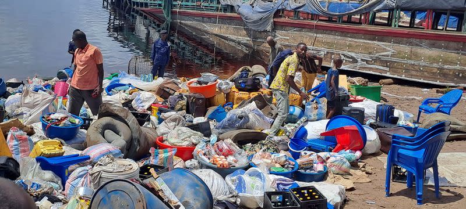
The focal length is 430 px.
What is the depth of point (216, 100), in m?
8.84
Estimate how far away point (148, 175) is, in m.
4.88
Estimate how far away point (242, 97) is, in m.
8.97
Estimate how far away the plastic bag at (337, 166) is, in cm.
606.6
